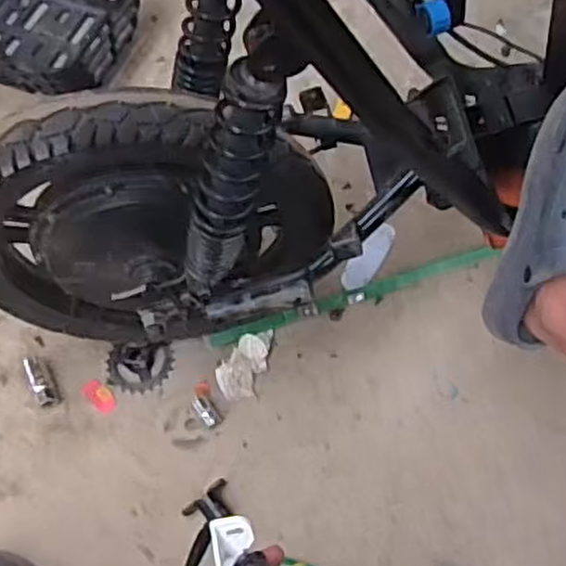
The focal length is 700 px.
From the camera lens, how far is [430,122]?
0.730 metres

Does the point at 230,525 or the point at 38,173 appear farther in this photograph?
the point at 38,173

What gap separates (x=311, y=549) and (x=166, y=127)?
0.500 metres

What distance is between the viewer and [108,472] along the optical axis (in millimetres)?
865

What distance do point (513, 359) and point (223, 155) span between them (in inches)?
20.55

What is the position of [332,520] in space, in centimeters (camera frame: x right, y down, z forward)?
(5.9, 28.2, 81.1)

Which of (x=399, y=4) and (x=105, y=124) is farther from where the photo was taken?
(x=399, y=4)

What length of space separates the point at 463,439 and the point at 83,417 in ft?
1.573

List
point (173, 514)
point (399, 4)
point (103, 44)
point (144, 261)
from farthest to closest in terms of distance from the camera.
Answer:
point (103, 44) > point (173, 514) > point (144, 261) > point (399, 4)

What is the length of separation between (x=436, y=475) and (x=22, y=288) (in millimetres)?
519

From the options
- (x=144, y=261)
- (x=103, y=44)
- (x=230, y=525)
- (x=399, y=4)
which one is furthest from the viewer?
(x=103, y=44)

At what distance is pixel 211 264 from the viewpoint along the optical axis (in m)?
0.631

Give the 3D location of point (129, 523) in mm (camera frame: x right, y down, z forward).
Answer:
(-183, 289, 840)

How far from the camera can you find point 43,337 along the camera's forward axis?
956 mm

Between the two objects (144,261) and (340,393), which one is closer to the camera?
(144,261)

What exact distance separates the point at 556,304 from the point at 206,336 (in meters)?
0.463

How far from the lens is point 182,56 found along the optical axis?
2.274ft

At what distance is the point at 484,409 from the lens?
2.811ft

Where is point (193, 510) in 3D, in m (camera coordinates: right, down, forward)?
(-0.105, 0.270, 0.825)

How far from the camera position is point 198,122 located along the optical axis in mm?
609

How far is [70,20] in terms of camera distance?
1226 millimetres

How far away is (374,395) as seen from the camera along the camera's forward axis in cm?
87.1

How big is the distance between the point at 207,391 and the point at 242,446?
3.39 inches
